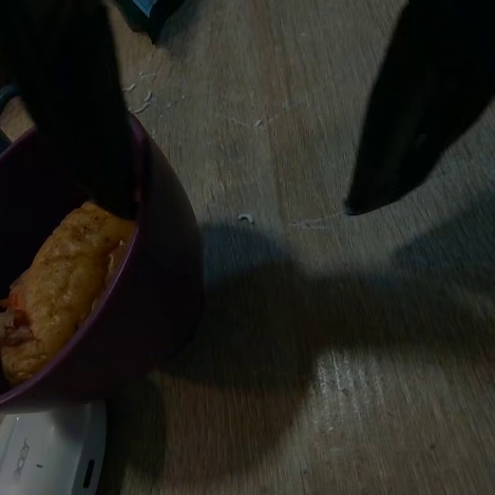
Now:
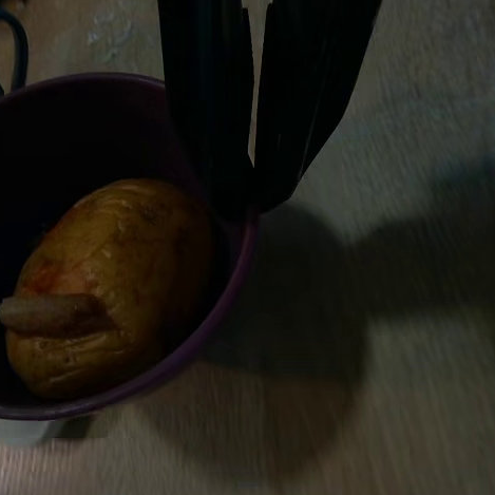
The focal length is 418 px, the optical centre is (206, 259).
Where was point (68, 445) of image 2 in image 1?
out of view
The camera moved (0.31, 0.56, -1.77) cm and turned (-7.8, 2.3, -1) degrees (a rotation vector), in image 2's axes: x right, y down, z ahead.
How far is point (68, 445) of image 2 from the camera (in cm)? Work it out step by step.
Match in image 1: out of view, so can't triangulate
Estimated depth ≈ 14.8 cm
